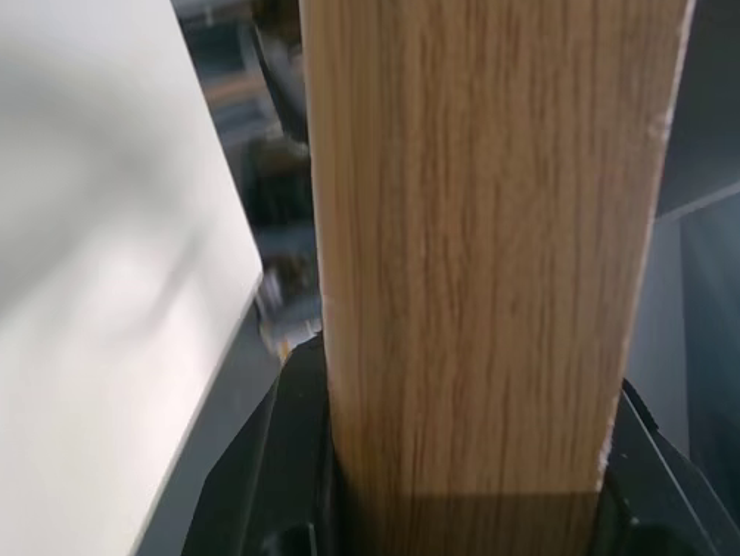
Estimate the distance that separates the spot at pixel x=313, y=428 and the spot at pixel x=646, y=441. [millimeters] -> 39 mm
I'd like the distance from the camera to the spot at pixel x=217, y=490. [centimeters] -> 6.2 cm
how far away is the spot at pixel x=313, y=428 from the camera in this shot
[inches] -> 2.7 in
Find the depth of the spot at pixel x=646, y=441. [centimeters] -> 6.6 cm
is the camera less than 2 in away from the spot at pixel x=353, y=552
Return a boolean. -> False
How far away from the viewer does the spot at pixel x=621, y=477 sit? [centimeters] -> 6.1 cm
